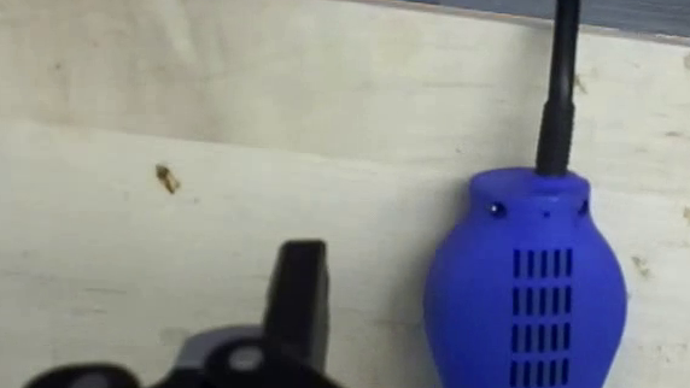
Question: Is distance camera to the tabletop at pixel 107,86 smaller than 33 cm?
[a] Yes
[b] No
Answer: a

Question: Need depth of the blue handle at pixel 528,316 from the camera.
[a] 23 cm
[b] 11 cm
Answer: a

Question: What's the as-the-crow-flies distance from the tabletop at pixel 107,86 to point 75,57 (centimeters)? Round it.
Answer: 1 cm

Question: Need depth of point 408,364 from the camera.
[a] 15 cm
[b] 48 cm
[c] 9 cm
[d] 27 cm
Answer: d

Question: In this picture, how far from the camera is point 187,328?
[a] 17 cm
[b] 11 cm
[c] 27 cm
[d] 7 cm
Answer: c

Question: What's the z-distance of point 231,278 from the camera?
[a] 15 cm
[b] 27 cm
Answer: b

Question: Estimate the distance that separates point 438,222 and the blue handle at pixel 528,316.
[a] 1 cm
[b] 2 cm
[c] 5 cm
[d] 9 cm
Answer: c

Question: What's the camera depth reading for point 75,57?
[a] 37 cm
[b] 25 cm
Answer: b

